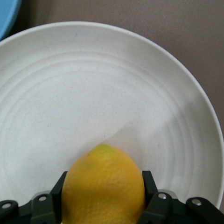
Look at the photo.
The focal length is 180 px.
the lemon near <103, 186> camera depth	11.0 centimetres.
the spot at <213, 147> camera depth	13.6 centimetres.
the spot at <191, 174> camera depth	14.9 centimetres.
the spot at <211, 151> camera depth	13.7 centimetres.
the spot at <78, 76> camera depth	15.1 centimetres.
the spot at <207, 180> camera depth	14.3 centimetres.
